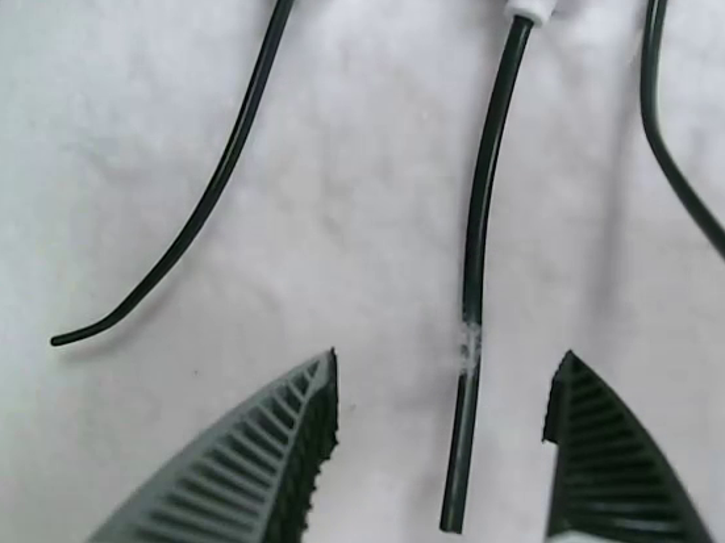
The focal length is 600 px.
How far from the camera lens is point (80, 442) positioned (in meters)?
0.171

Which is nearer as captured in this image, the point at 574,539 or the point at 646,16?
the point at 574,539

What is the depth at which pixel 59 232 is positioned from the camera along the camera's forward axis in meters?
0.175

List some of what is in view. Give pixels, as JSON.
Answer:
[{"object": "thin black cord", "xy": [478, 275]}]

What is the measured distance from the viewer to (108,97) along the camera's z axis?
173 mm

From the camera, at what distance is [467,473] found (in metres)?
0.143

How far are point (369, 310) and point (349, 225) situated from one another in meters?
0.023

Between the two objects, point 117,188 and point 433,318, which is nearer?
point 433,318

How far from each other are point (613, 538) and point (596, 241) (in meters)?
0.078

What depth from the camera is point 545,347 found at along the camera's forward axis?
0.145 meters

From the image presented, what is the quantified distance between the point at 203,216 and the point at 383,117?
0.054 meters

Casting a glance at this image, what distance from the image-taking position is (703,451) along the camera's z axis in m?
0.138

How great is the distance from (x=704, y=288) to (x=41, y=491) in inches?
7.23

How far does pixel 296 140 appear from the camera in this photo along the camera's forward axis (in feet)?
0.524

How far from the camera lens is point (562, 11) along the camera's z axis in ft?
0.474

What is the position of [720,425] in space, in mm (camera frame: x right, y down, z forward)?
(81, 35, 138)

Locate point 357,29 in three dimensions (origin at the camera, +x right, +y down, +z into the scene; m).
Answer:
(-0.001, -0.064, 0.157)
